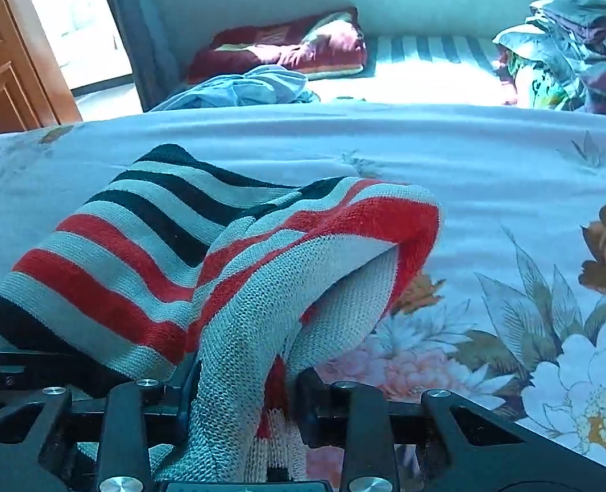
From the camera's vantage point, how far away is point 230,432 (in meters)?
0.095

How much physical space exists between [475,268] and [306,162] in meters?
0.202

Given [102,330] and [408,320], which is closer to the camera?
[102,330]

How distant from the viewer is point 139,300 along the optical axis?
0.601 ft

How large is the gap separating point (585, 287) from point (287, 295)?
254 mm

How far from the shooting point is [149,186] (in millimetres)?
239

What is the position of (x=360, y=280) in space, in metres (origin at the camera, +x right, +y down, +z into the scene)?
(0.018, 0.011, 0.133)

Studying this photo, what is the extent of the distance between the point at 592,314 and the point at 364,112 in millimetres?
334

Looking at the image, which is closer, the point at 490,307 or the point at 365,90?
the point at 490,307

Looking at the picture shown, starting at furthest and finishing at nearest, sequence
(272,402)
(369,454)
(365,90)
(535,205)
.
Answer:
1. (365,90)
2. (535,205)
3. (272,402)
4. (369,454)

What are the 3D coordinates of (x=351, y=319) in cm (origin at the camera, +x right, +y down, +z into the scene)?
(1.5, 2.2, 12.9)

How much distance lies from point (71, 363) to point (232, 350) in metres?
0.082

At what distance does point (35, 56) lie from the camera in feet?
6.753

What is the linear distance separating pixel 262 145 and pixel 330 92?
0.820m

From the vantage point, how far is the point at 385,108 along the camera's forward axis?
475mm

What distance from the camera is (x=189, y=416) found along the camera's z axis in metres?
0.090

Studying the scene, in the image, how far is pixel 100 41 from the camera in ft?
10.799

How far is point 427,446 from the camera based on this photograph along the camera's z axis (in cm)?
7.9

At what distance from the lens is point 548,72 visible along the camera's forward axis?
86.9 centimetres

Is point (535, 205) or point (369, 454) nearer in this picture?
point (369, 454)

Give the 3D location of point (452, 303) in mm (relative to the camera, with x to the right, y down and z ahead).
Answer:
(98, 36, 264)

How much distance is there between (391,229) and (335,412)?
0.068 metres

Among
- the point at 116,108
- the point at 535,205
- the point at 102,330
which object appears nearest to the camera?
the point at 102,330
